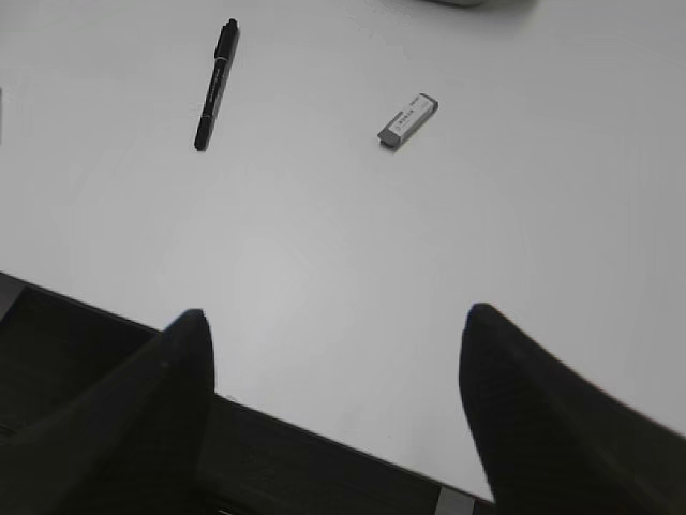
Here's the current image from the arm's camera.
Query: Estimate depth: the spot at pixel [140, 323]. Answer in m.
Result: 0.340 m
Query: What's the distance to the spot at pixel [403, 372] from the camera position? Answer in m.
Result: 0.324 m
Query: nearer the camera? the spot at pixel [576, 399] or the spot at pixel [169, 269]
Result: The spot at pixel [576, 399]
Query: For this image, determine the depth of the spot at pixel [378, 68]. Answer in m.
Result: 0.447 m
Query: Is the spot at pixel [345, 337] more distant from the camera than 0.1 m? Write 1 for yes and 0 for no.
Result: 1
Query: How far does the spot at pixel [491, 313] lie from the point of view of this shot? Answer in m.
Result: 0.112 m
